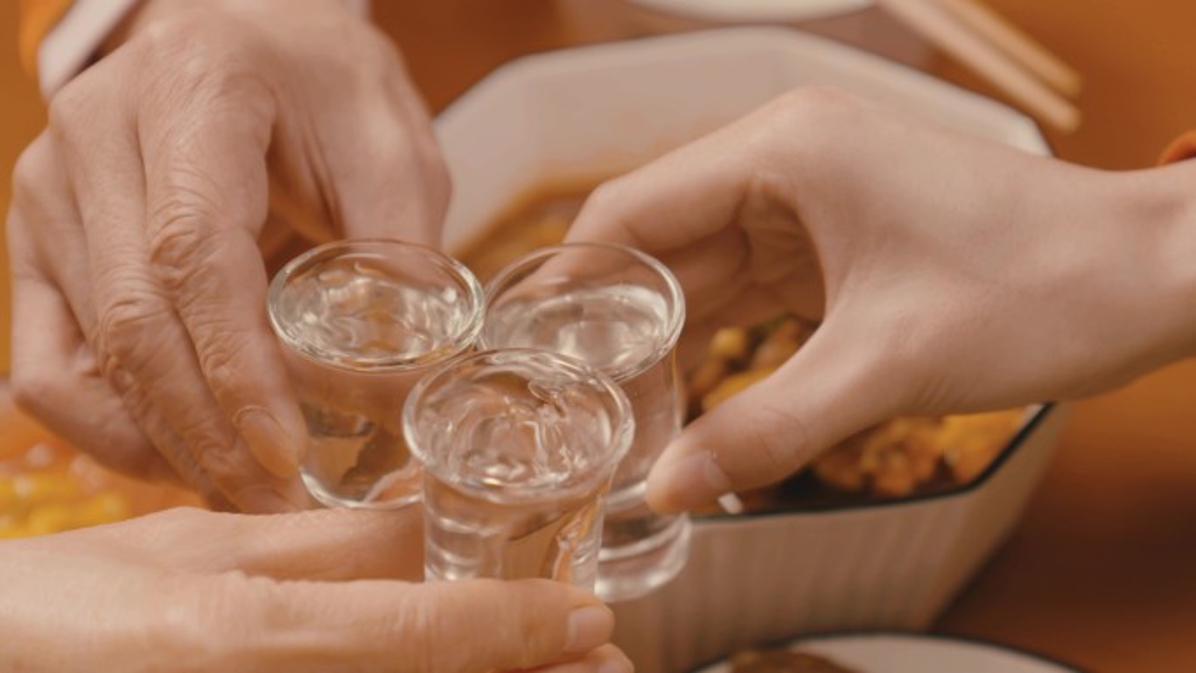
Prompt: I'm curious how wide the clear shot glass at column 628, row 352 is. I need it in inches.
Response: 2

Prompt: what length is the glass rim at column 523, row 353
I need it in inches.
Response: 2

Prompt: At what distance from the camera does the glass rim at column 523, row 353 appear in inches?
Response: 20

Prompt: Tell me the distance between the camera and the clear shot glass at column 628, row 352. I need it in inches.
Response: 21

